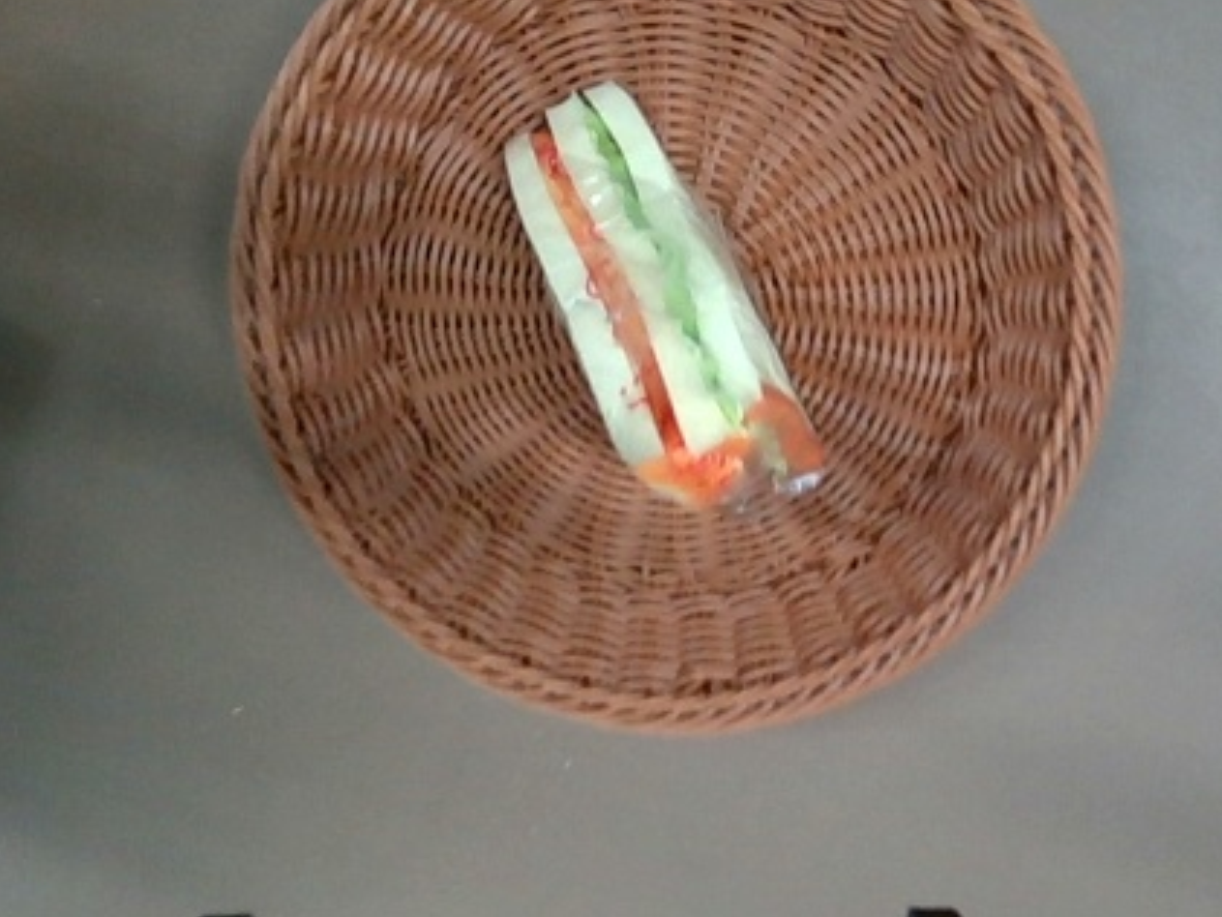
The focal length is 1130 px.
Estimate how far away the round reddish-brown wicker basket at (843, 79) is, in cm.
36.5
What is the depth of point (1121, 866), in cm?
46.8
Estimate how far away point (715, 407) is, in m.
0.302
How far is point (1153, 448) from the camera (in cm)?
42.6
